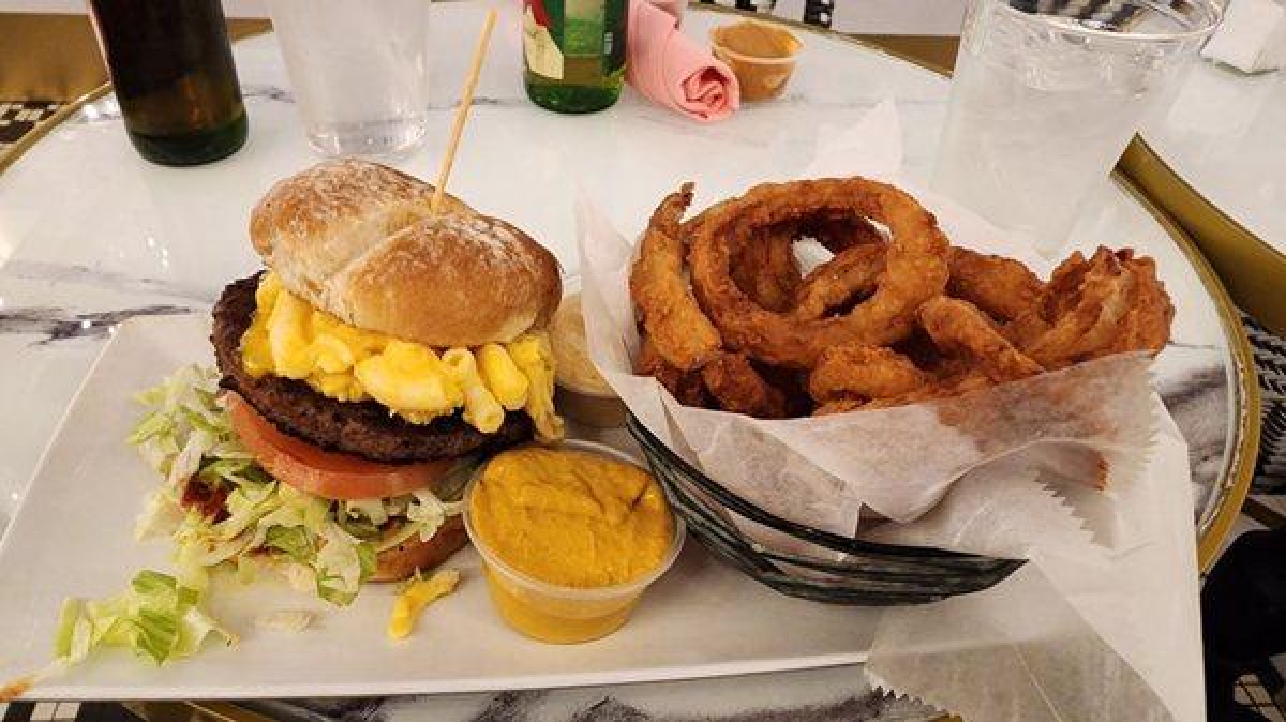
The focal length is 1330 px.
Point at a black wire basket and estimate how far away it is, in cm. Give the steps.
Position in the image: (806, 570)
Edge pixels: (626, 425), (987, 588)
Apparent size = sqrt((987 - 626)^2 + (588 - 425)^2) = 396 px
Actual size ≈ 12.6 cm
Distance = focal length * actual size / apparent size = 1330 * 12.6 / 396 = 42.3 cm
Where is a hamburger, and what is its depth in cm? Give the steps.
Position in the image: (354, 380)
Edge pixels: (204, 568), (479, 213)
Apparent size = sqrt((479 - 204)^2 + (568 - 213)^2) = 449 px
Actual size ≈ 15.9 cm
Distance = focal length * actual size / apparent size = 1330 * 15.9 / 449 = 47.1 cm
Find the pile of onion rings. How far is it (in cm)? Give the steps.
Position in the image: (862, 303)
Edge pixels: (631, 294), (1171, 316)
Apparent size = sqrt((1171 - 631)^2 + (316 - 294)^2) = 540 px
Actual size ≈ 17.7 cm
Distance = focal length * actual size / apparent size = 1330 * 17.7 / 540 = 43.6 cm
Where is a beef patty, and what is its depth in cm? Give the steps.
Position in the image: (344, 416)
Edge pixels: (211, 339), (519, 442)
Apparent size = sqrt((519 - 211)^2 + (442 - 339)^2) = 325 px
Actual size ≈ 11.3 cm
Distance = focal length * actual size / apparent size = 1330 * 11.3 / 325 = 46.2 cm
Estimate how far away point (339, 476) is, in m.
0.467
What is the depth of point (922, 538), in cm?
40.5
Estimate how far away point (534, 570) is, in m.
0.435
